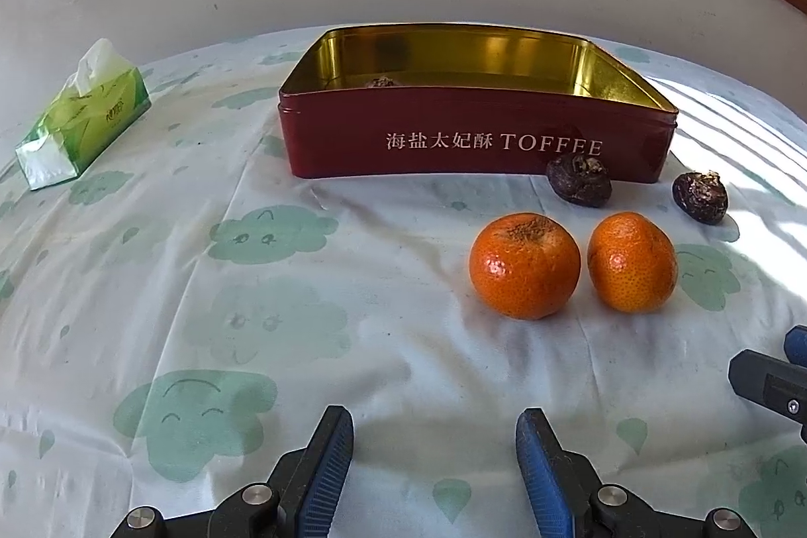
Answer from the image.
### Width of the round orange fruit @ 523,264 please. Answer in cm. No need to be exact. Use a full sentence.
Edge to edge, the round orange fruit @ 523,264 spans 4 centimeters.

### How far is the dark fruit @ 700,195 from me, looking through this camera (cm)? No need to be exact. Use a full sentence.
The distance between the lens and the dark fruit @ 700,195 is 19 centimeters.

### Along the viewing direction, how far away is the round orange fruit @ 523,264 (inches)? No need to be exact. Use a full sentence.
The estimated depth of the round orange fruit @ 523,264 from the camera is 5 inches.

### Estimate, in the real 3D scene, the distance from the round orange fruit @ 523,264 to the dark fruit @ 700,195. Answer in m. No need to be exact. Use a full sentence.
The actual distance between the round orange fruit @ 523,264 and the dark fruit @ 700,195 is close to 0.15 meters.

